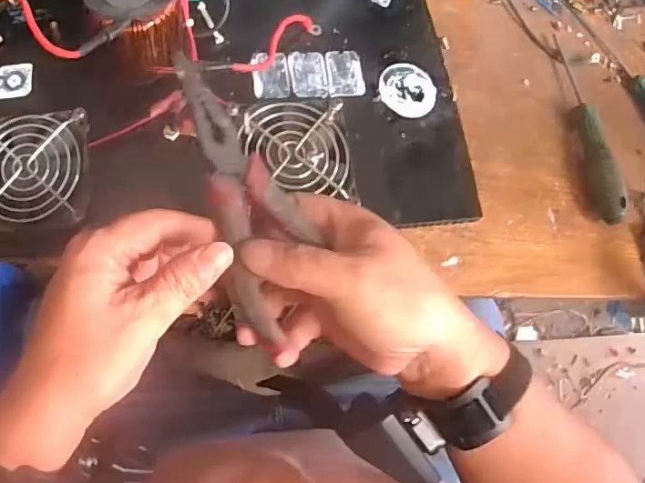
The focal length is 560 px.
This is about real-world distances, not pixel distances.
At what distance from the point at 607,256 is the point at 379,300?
316 mm

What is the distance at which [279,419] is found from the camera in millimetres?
524

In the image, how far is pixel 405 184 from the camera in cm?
41.8

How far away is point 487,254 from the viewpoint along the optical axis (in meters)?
0.444

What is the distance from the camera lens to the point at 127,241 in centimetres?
25.1

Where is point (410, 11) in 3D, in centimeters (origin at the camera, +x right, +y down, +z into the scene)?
(8.0, -19.6, 45.4)

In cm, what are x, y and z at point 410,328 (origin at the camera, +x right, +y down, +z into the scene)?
(4.2, 4.1, 26.3)

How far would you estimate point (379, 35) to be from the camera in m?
0.439

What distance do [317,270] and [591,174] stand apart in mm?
343

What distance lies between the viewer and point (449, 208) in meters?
0.422

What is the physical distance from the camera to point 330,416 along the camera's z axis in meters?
0.540

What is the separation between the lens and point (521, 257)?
451 millimetres

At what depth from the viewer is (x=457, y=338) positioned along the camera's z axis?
27.1 cm

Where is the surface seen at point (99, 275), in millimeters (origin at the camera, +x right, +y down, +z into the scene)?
(-98, 16, 235)
